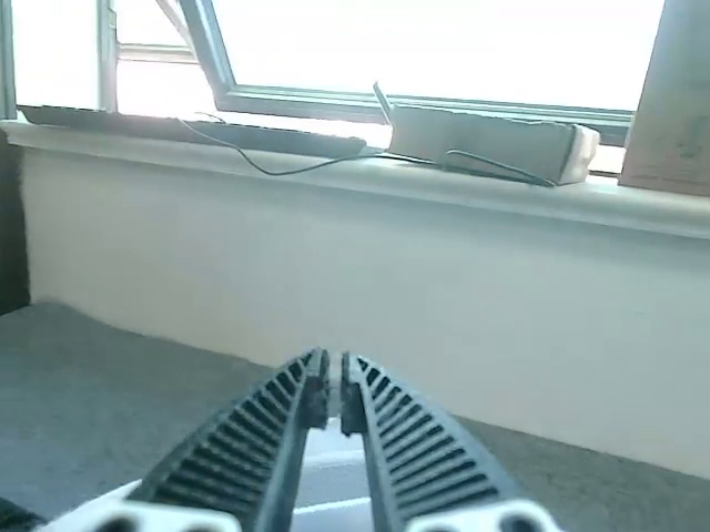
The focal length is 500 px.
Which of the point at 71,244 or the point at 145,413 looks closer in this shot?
the point at 145,413

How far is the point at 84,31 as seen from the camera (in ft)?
2.52

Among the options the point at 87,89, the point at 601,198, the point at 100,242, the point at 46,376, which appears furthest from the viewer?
the point at 87,89

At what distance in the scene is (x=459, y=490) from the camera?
84 millimetres

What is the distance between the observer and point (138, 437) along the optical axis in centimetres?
47.4

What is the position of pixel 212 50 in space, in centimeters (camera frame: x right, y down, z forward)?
(-29.4, -40.8, 94.7)

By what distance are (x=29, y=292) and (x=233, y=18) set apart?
0.59 metres

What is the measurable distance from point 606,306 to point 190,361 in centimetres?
47.7

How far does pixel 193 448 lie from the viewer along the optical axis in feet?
0.29

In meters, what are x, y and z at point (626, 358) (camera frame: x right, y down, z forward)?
(0.257, 0.092, 0.499)

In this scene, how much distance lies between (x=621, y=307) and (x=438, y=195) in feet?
0.69

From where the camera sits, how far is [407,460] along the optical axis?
92 mm

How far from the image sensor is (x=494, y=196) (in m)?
0.48

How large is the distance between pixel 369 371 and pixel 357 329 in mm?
455

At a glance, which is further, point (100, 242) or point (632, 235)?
point (100, 242)

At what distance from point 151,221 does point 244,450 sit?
60.1 centimetres

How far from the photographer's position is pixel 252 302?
613mm

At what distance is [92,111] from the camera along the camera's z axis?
1.907 feet

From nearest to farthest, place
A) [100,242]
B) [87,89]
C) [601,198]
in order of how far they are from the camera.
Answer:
1. [601,198]
2. [100,242]
3. [87,89]

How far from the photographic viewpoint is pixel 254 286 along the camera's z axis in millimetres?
606

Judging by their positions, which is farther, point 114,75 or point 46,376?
point 114,75

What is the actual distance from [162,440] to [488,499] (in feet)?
1.52

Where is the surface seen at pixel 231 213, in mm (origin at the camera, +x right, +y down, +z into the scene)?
(-161, -62, 588)
